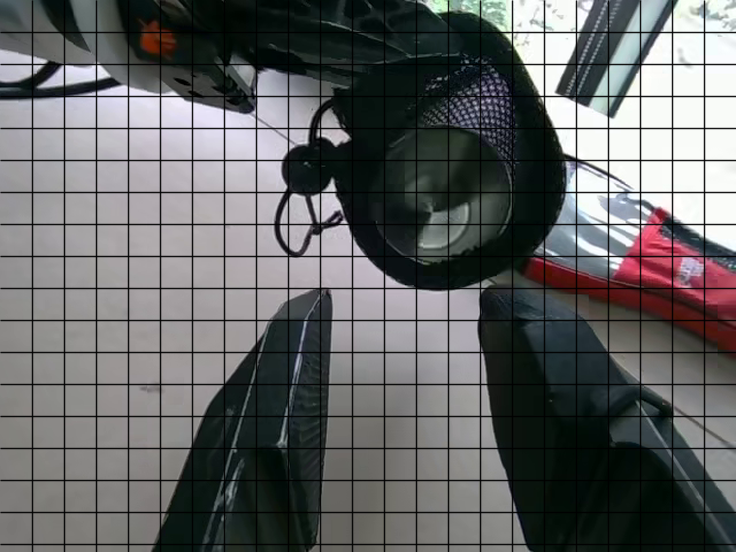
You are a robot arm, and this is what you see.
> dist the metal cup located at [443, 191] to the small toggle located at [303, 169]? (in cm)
roughly 4.9 centimeters
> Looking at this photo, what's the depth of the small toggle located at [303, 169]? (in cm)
About 15.7 centimeters from the camera.
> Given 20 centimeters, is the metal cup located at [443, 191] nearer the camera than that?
yes
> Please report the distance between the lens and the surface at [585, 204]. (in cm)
Close to 35.6 centimeters.
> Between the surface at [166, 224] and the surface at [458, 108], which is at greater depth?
I'd go with the surface at [166, 224].
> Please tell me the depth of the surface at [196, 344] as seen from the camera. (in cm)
Roughly 23.9 centimeters from the viewpoint.
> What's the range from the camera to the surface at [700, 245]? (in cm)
Roughly 33.7 centimeters from the viewpoint.
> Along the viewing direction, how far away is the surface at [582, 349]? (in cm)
It's 6.6 centimeters away.
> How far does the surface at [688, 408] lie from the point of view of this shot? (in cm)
It's roughly 25.3 centimeters from the lens.
